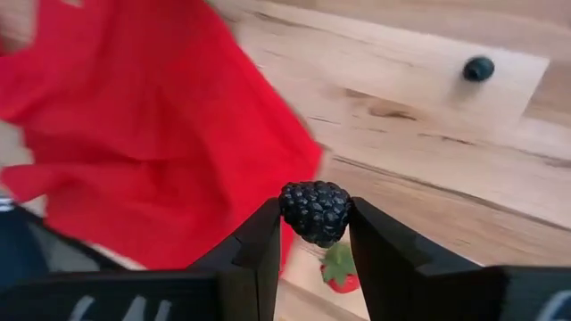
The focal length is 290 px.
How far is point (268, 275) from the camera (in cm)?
7.3
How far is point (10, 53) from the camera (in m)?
0.302
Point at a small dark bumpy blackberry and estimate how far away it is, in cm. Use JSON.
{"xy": [314, 201], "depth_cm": 10.0}
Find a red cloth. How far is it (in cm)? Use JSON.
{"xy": [169, 141], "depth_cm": 25.8}
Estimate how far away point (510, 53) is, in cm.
16.5
